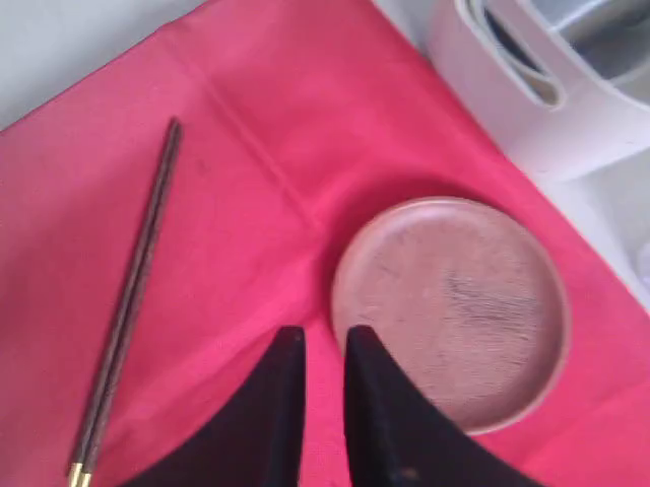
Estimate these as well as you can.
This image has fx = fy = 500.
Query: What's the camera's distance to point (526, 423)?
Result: 31.9 centimetres
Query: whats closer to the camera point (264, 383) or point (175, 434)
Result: point (264, 383)
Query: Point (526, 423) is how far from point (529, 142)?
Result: 17.7 centimetres
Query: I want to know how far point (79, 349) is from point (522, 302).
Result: 29.0 centimetres
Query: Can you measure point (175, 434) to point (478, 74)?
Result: 29.6 centimetres
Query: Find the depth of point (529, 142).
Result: 31.5 centimetres
